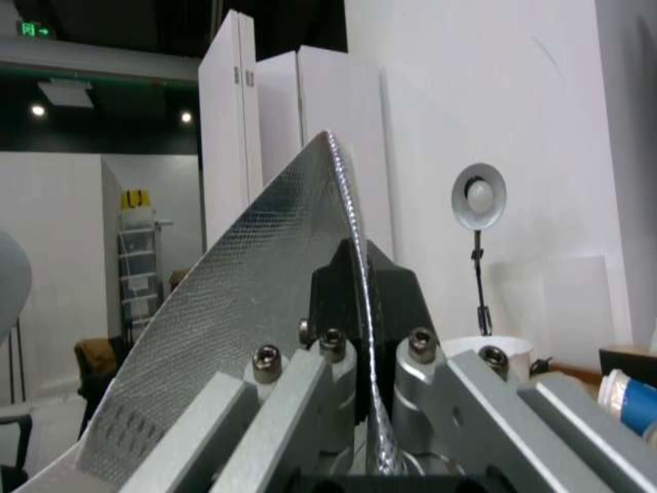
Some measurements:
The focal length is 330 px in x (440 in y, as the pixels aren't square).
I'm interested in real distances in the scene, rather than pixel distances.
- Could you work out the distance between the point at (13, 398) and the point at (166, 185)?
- 9.8 feet
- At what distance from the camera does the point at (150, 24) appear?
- 11.9 feet
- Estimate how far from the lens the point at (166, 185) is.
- 16.6 feet
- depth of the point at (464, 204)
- 2.6 feet
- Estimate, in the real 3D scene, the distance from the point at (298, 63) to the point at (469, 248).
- 3.0 feet
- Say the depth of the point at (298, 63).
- 4.7 feet
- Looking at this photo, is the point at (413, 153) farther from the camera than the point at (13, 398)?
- No
